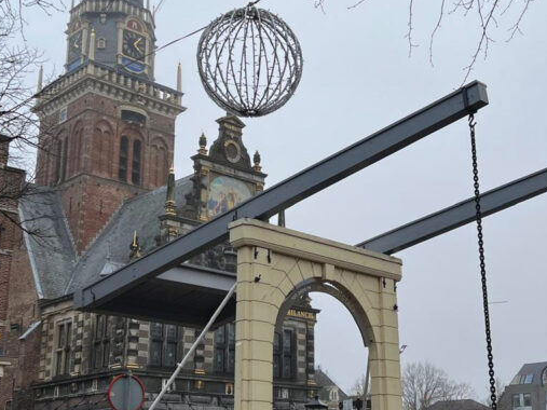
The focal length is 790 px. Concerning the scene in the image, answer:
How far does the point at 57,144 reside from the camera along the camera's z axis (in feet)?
148

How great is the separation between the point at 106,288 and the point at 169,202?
750 inches

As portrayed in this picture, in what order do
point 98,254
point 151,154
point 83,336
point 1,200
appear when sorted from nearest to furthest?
point 1,200 < point 83,336 < point 98,254 < point 151,154

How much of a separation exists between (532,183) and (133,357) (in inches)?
829

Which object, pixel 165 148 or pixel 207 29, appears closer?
pixel 207 29

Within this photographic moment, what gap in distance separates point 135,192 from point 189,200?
12.3m

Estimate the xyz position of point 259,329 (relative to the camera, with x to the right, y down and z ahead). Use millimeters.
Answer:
(-192, 1715, 10892)

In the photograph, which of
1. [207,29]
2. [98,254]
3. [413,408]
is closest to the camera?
[207,29]

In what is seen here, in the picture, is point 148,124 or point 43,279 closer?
point 43,279

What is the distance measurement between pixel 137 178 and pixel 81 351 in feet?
49.3

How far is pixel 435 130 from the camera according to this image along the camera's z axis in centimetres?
984

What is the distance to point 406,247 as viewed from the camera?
12.6 meters

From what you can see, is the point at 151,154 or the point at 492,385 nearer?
the point at 492,385

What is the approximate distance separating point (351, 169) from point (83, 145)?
115 feet

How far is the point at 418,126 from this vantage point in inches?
389

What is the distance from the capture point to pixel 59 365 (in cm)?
3340

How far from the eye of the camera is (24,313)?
36966 mm

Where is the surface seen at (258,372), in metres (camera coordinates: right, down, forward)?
(-0.20, 2.27, 10.73)

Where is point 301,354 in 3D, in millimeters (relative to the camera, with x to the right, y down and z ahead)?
(1242, 6600, 34893)

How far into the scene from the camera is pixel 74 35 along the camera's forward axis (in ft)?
158

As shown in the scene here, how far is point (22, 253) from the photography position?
125ft

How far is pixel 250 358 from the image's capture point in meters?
10.7

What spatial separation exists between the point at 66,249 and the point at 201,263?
468 inches
